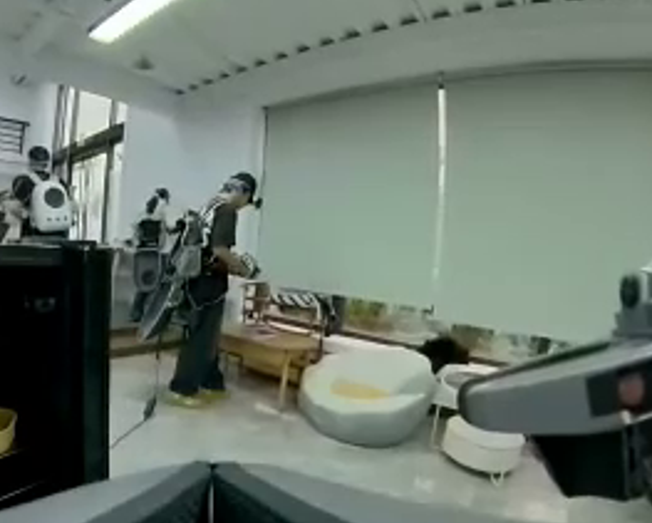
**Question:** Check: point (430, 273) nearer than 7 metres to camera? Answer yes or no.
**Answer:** Yes.

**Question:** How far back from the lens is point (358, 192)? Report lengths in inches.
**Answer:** 132.0 inches.

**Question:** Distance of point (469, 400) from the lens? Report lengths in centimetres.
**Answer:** 20.3 centimetres.

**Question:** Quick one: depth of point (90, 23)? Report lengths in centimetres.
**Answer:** 218.9 centimetres.

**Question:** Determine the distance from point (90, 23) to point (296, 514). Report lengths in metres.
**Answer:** 3.290 metres.

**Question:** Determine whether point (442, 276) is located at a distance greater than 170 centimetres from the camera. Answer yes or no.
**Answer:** Yes.

